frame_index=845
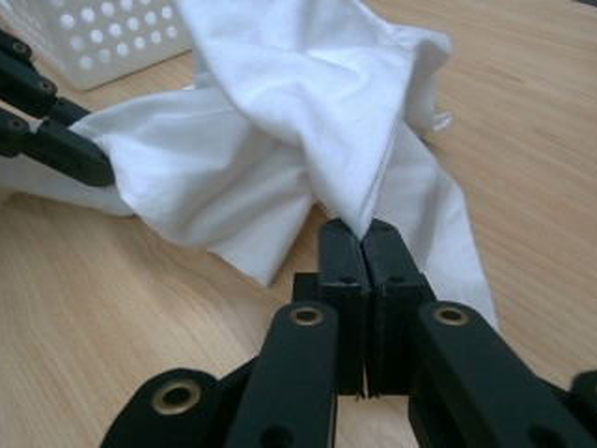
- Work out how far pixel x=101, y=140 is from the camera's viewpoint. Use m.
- 0.199 m
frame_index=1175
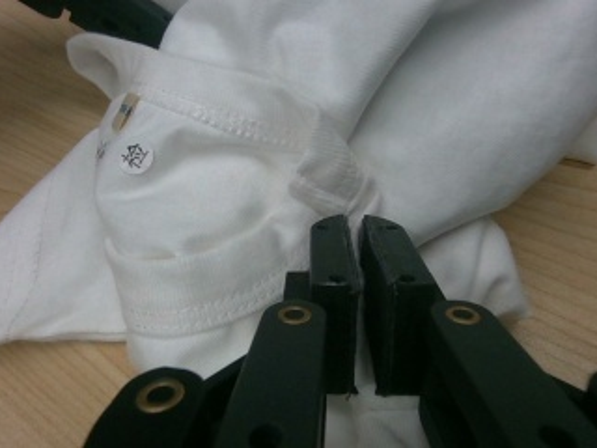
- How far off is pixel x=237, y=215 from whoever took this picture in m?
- 0.097 m
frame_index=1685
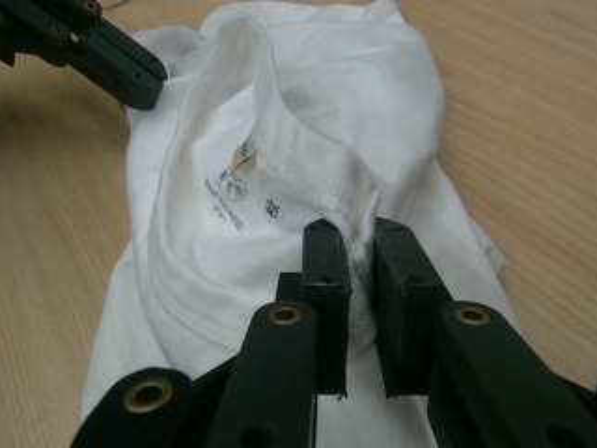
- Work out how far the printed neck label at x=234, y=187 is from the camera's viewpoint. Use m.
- 0.141 m
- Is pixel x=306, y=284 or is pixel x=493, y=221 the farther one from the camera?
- pixel x=493, y=221
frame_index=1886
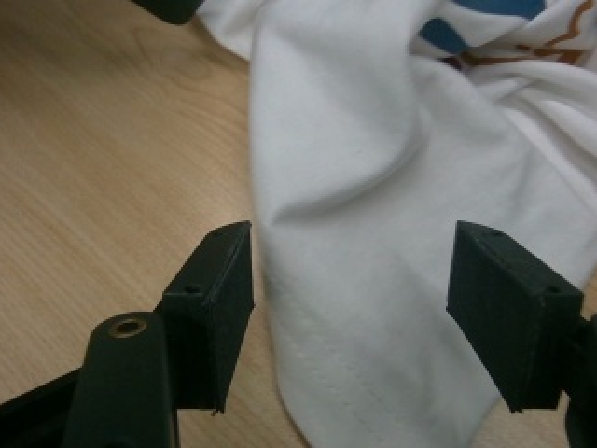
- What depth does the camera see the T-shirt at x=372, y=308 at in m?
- 0.101 m
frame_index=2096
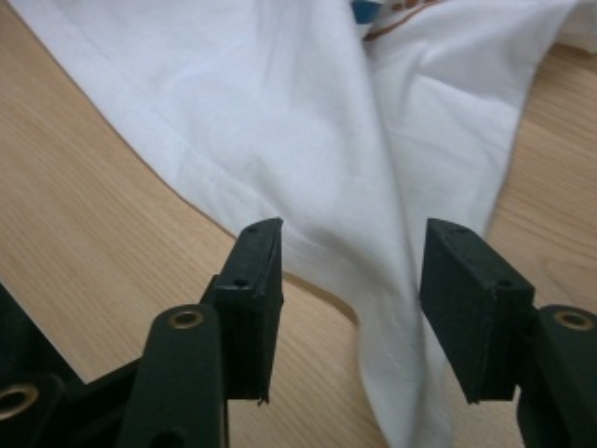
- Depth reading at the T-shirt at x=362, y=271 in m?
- 0.145 m
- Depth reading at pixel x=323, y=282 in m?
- 0.148 m
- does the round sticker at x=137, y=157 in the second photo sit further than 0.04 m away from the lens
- yes
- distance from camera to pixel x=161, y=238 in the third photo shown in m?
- 0.147 m
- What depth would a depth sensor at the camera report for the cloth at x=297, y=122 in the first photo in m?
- 0.134 m
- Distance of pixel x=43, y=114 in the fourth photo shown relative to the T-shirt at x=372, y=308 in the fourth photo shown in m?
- 0.145 m
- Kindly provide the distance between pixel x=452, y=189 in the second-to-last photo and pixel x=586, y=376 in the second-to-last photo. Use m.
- 0.080 m
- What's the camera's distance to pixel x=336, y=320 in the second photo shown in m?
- 0.077 m
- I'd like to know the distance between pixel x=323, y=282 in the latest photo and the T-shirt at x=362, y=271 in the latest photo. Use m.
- 0.015 m
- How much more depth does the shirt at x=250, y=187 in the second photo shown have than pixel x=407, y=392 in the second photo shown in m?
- 0.021 m
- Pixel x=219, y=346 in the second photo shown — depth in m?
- 0.095 m
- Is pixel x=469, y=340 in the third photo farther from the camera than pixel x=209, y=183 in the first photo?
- no
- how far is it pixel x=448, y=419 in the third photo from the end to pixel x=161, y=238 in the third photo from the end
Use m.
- 0.113 m
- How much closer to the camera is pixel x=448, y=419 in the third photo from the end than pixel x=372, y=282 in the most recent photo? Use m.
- 0.075 m
